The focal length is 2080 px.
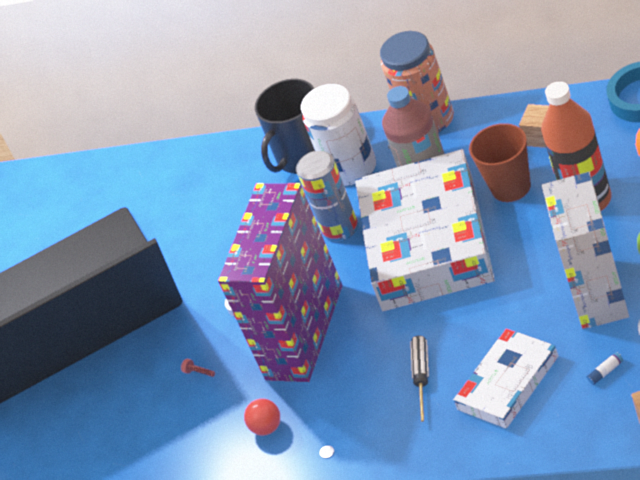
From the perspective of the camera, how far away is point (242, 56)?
3238mm

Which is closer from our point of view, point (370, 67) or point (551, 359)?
point (551, 359)

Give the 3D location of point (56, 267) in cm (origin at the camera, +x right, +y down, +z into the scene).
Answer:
(-38.2, 4.0, 300.7)

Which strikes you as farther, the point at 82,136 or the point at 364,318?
the point at 82,136

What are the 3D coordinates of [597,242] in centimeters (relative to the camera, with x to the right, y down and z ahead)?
(34.1, 0.3, 255.1)

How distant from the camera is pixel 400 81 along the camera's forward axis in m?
2.91

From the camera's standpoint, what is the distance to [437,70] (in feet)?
9.61

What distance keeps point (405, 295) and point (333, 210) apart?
6.75 inches

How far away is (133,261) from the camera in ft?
8.88

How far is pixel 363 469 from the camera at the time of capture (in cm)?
260.6

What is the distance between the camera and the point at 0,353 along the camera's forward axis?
8.977 ft

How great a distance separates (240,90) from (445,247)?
66.5cm

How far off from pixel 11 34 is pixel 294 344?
0.86m

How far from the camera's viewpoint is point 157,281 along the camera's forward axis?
2.79 metres

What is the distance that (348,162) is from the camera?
9.608 ft

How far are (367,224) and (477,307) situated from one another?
19.8 cm

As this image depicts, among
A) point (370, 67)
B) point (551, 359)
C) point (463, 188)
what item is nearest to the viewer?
point (551, 359)
